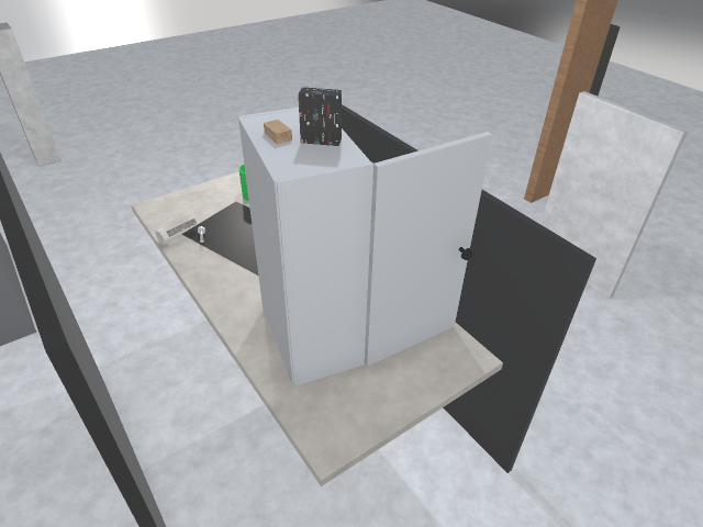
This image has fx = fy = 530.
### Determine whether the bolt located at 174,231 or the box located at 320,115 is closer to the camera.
The box is closer.

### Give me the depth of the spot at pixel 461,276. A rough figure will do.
The camera is 123 cm from the spot at pixel 461,276.

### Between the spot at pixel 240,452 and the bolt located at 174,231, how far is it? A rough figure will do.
Roughly 82 cm in a straight line.

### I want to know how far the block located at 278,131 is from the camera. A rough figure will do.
Around 95 cm.

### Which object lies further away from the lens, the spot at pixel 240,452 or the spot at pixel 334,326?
It would be the spot at pixel 240,452.

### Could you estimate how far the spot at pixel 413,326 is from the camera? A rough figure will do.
Close to 125 cm.

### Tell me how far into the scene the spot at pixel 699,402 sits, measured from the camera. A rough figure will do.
206 cm, roughly.

